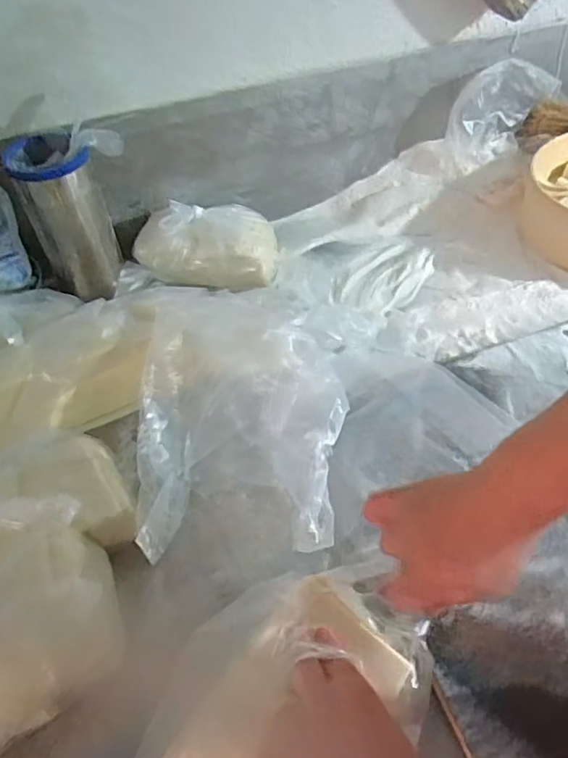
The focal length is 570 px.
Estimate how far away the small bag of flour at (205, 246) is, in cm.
72.5
